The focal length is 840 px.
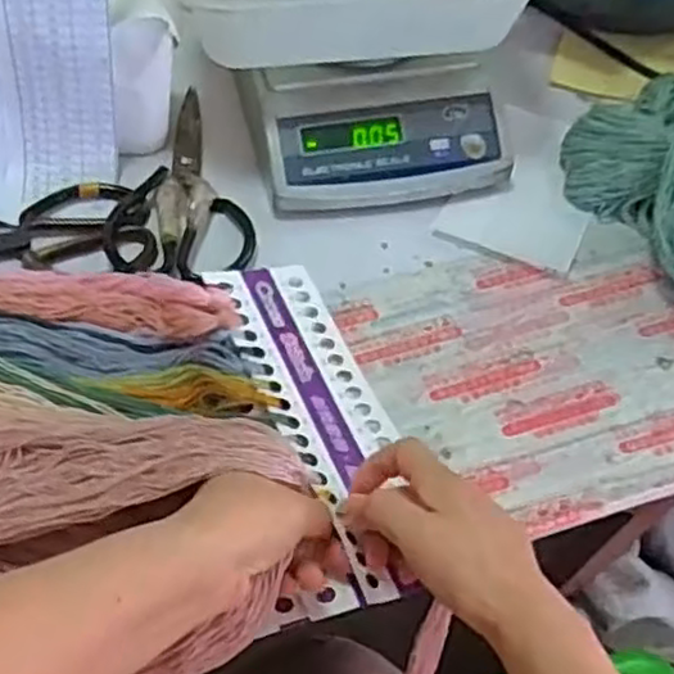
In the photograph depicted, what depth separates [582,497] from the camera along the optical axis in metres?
0.53

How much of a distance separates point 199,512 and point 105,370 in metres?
0.18

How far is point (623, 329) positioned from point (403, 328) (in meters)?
0.15

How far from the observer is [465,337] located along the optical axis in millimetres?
601

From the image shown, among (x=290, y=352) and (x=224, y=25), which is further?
(x=224, y=25)

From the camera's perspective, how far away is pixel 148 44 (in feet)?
2.08

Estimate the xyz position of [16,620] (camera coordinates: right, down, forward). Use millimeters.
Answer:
(-127, 113, 312)

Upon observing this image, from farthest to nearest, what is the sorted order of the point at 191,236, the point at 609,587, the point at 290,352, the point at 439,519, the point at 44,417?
the point at 609,587 > the point at 191,236 > the point at 290,352 > the point at 44,417 > the point at 439,519

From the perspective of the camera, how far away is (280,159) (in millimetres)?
639

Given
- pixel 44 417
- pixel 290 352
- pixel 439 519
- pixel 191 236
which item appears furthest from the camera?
pixel 191 236

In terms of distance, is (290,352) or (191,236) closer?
(290,352)

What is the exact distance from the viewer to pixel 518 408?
0.57m

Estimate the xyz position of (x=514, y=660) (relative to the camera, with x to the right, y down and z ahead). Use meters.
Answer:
(0.082, 0.151, 0.397)

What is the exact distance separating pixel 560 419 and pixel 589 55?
1.280ft

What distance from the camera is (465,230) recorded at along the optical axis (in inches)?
26.09

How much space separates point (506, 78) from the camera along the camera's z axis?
0.77 m

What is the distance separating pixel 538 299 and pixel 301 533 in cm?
28.1

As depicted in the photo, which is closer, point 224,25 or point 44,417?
point 44,417

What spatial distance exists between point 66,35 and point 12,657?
458mm

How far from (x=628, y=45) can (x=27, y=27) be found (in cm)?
49.6

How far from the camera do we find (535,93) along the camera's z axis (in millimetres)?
768

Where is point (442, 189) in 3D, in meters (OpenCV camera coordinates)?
(0.078, -0.112, 0.677)

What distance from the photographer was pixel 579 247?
660 mm
